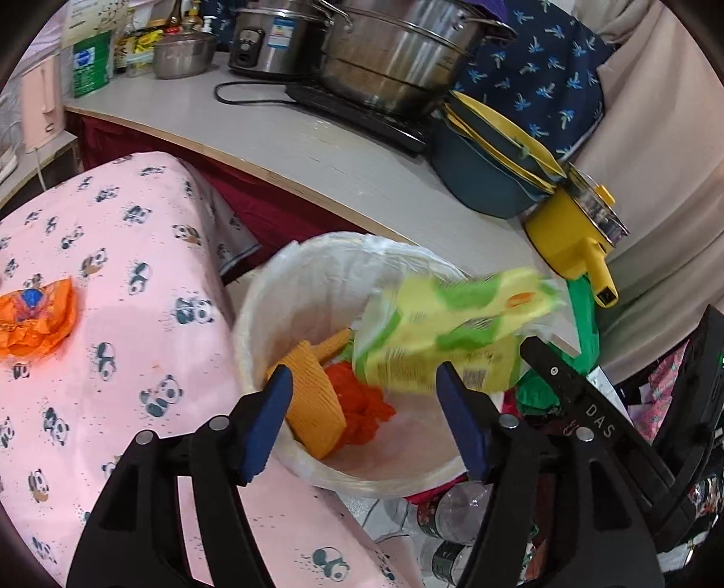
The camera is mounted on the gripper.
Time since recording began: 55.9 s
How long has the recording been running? The recording has been running for 55.9 seconds.
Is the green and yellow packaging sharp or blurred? Motion-blurred.
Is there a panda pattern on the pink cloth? Yes, there is.
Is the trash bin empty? No, it isn't.
Can you tell if the crumpled orange wrapper at (367, 407) is closer to the camera than the spot at pixel (158, 260)? Return a boolean. False
